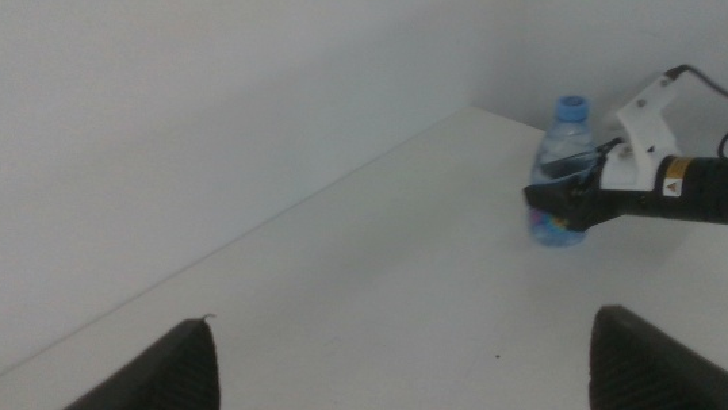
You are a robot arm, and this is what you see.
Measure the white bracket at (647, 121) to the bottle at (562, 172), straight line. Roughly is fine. around 112 mm
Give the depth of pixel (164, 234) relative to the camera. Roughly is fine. around 676 mm
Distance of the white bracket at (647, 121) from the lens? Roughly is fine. around 512 mm
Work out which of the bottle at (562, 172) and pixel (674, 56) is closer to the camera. the bottle at (562, 172)
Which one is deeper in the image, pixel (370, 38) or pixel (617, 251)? pixel (370, 38)
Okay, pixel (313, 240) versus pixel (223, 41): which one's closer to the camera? pixel (223, 41)
